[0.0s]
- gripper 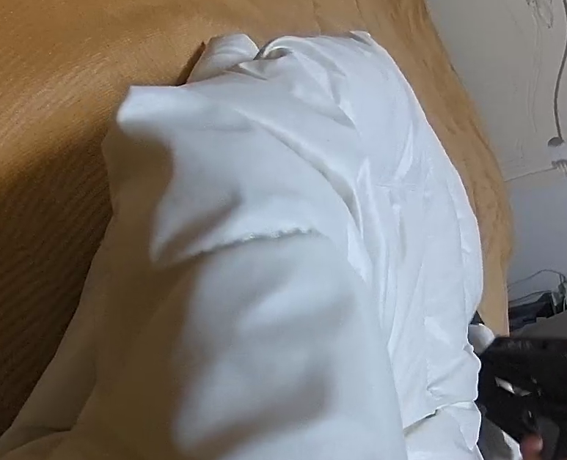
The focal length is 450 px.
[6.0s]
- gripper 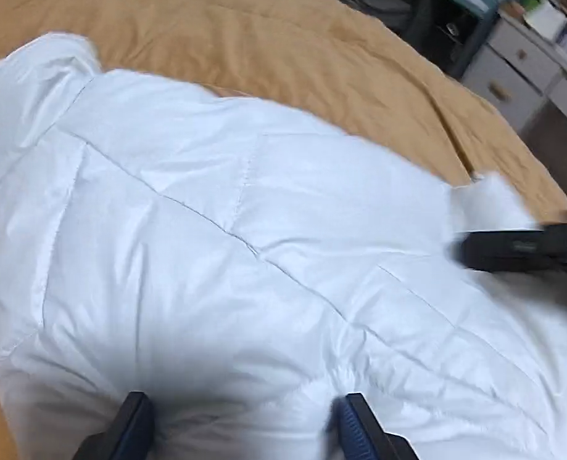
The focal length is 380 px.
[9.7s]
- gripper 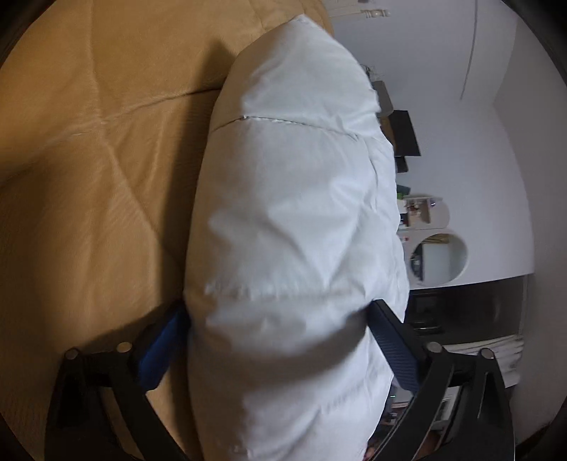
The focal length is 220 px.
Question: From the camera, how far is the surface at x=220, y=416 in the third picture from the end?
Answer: Around 6.1 cm

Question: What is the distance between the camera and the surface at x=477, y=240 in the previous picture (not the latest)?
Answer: Around 18.0 cm

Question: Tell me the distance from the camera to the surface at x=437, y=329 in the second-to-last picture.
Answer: Around 13.9 cm

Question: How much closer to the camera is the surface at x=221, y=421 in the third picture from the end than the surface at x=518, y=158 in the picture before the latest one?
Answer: 40.5 cm

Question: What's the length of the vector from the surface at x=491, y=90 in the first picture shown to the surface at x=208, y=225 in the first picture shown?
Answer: Around 166.0 cm

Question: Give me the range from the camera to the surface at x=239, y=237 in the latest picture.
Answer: Around 9.3 cm

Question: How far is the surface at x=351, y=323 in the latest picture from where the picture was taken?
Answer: Around 9.9 cm

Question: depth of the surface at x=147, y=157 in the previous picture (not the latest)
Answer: Around 15.1 cm

